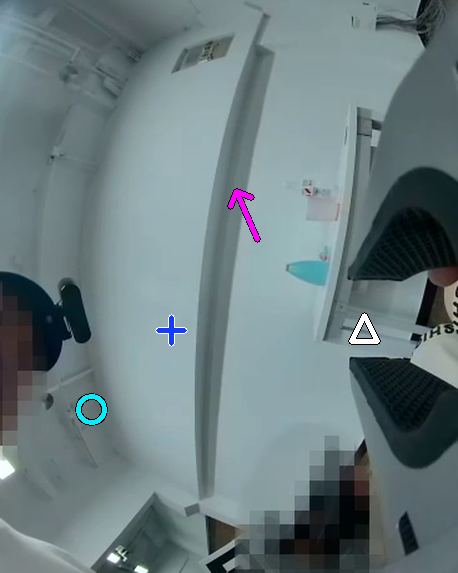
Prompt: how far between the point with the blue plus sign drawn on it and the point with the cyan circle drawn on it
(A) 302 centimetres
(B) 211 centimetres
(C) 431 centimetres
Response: (B) 211 centimetres

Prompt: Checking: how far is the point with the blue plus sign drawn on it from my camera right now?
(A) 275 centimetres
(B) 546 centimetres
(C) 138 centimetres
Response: (C) 138 centimetres

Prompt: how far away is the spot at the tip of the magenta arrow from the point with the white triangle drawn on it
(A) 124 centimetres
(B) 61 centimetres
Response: (A) 124 centimetres

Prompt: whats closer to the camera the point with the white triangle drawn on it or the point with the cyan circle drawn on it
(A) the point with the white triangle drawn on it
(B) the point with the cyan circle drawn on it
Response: (A) the point with the white triangle drawn on it

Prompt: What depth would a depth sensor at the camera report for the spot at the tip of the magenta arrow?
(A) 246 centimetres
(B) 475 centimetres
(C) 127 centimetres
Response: (C) 127 centimetres

